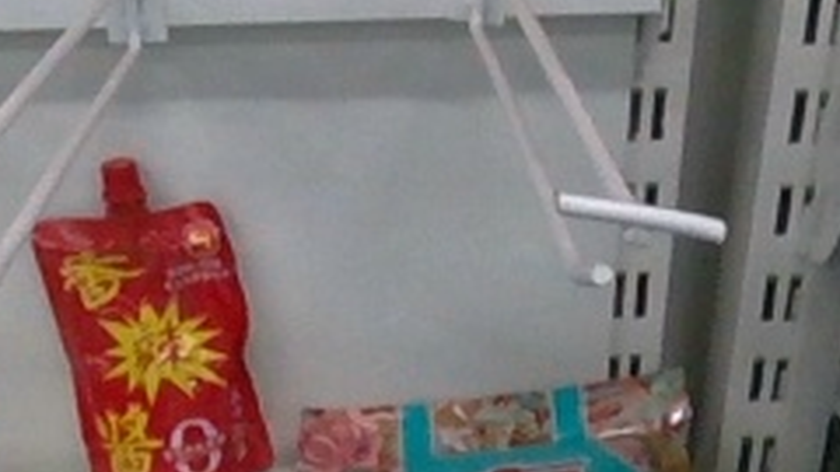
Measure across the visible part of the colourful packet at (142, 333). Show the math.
Real span: about 9.2 cm
Endpoints: (68, 352), (248, 306)
Span in the image = sqrt((248 - 68)^2 + (352 - 306)^2) = 186 px
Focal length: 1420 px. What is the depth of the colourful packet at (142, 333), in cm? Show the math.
Distance = focal length * real span / span in the image = 1420 * 9.2 / 186 = 70.2 cm
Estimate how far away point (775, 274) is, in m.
0.705
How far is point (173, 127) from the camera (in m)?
0.657
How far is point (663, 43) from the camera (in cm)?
65.5
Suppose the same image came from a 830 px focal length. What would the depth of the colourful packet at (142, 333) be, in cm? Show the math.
Distance = focal length * real span / span in the image = 830 * 9.2 / 186 = 41.1 cm
